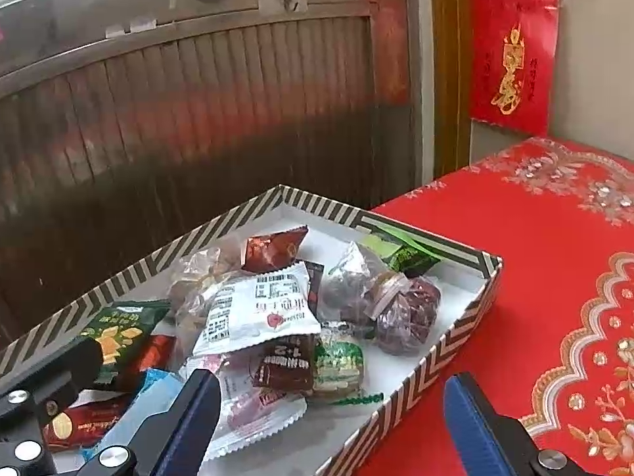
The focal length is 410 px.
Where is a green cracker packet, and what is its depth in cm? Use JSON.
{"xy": [403, 252], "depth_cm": 27.4}
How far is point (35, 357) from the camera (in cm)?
24.2
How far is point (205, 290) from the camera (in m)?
0.252
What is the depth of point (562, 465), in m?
0.070
